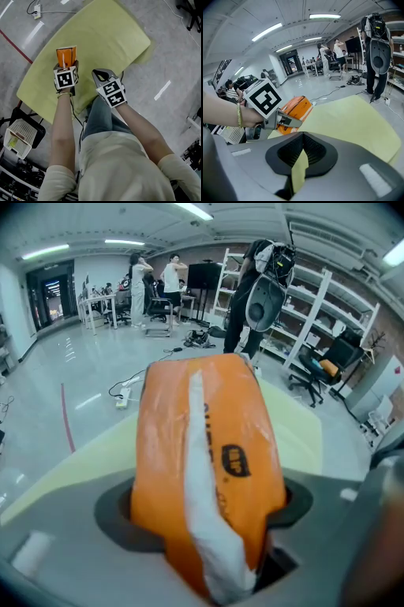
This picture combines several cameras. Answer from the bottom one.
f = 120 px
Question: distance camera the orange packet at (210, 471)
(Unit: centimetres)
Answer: 5.8cm

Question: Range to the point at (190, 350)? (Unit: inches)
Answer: 62.8in

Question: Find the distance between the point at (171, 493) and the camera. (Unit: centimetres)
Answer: 5.5cm

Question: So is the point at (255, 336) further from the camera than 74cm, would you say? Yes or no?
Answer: yes

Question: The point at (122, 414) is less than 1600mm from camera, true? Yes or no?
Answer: yes

